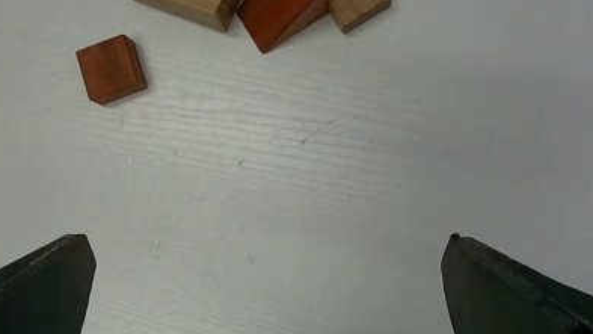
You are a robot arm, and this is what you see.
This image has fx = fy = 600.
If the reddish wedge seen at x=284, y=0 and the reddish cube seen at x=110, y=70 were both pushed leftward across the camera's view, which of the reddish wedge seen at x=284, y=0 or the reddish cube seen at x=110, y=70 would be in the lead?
The reddish cube
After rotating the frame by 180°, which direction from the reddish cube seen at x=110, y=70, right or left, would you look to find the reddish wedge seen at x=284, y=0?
Left
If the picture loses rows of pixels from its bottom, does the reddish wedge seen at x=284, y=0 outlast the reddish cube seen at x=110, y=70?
Yes
